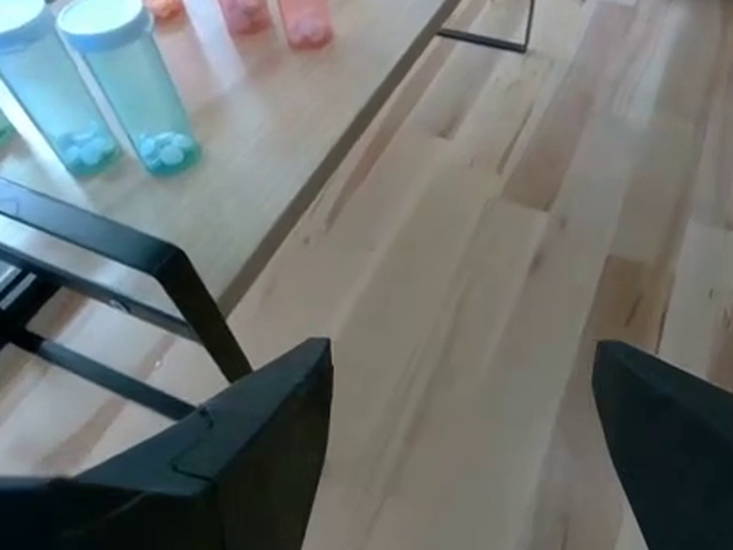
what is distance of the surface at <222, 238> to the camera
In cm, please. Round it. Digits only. 21
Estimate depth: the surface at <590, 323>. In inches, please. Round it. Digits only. 13
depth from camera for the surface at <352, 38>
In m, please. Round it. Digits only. 0.27
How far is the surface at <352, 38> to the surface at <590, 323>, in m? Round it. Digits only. 0.21
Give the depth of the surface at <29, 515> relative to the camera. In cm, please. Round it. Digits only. 4
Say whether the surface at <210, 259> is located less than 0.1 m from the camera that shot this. no
